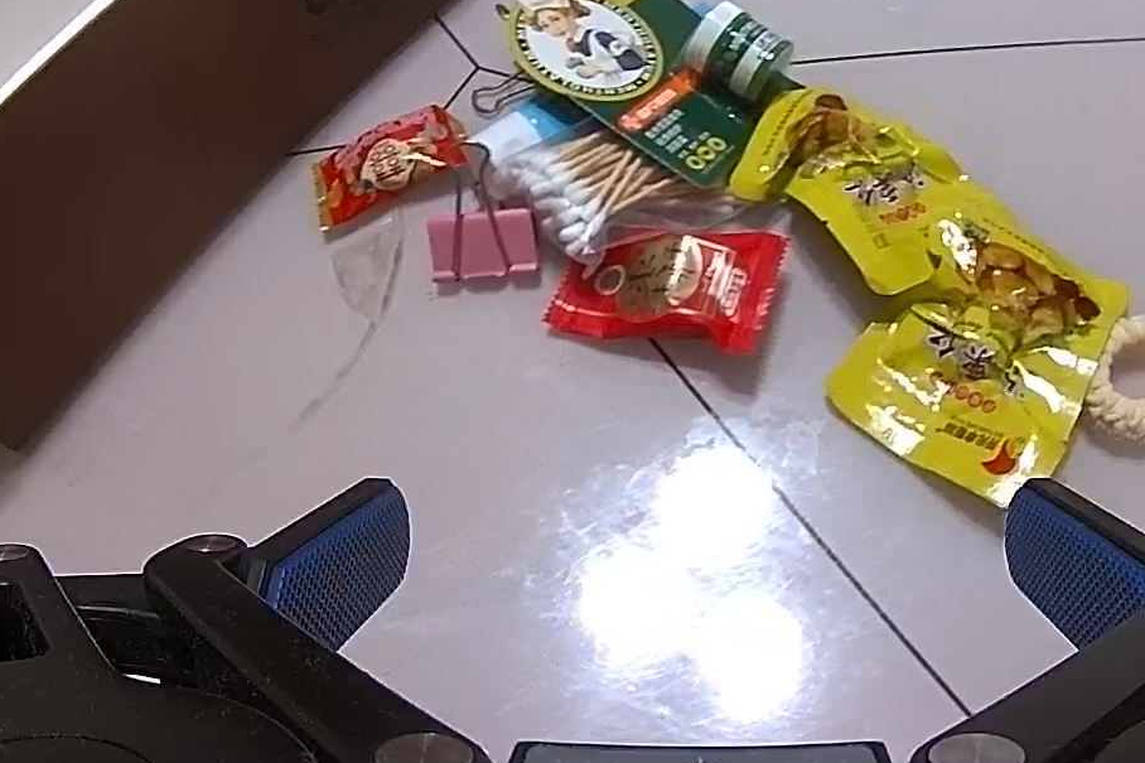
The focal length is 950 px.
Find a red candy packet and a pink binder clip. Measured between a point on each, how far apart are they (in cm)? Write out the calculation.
Red candy packet: at (670, 286), depth ≈ 32.3 cm
Pink binder clip: at (482, 249), depth ≈ 34.6 cm
Difference across the image ≈ 7.2 cm
Depth difference = 34.6 - 32.3 = 2.3 cm
Distance = sqrt(difference across the image^2 + depth difference^2) = sqrt(7.2^2 + 2.3^2) = 7.6 cm
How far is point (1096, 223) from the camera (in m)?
0.36
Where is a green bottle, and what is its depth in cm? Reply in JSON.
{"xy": [738, 44], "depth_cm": 36.5}
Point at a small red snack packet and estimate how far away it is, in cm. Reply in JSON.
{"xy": [386, 164], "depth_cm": 36.9}
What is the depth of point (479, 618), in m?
0.28
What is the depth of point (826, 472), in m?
0.30
